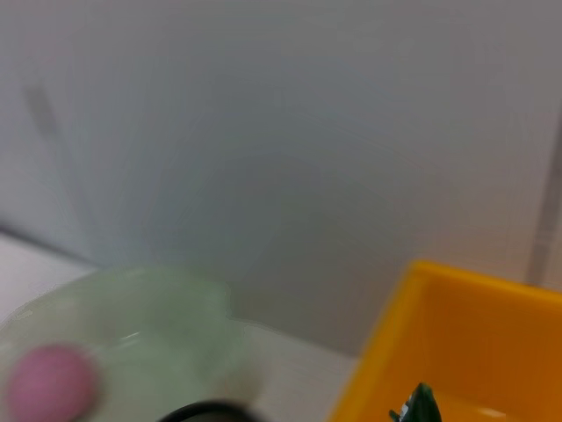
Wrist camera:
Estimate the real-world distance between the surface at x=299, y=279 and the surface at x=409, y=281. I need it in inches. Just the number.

5

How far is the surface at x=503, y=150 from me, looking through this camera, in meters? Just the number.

0.28

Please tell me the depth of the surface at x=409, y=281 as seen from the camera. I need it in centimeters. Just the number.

34

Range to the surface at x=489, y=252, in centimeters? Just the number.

33

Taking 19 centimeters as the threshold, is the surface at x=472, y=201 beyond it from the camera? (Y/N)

Y

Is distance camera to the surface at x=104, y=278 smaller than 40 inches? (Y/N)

Y

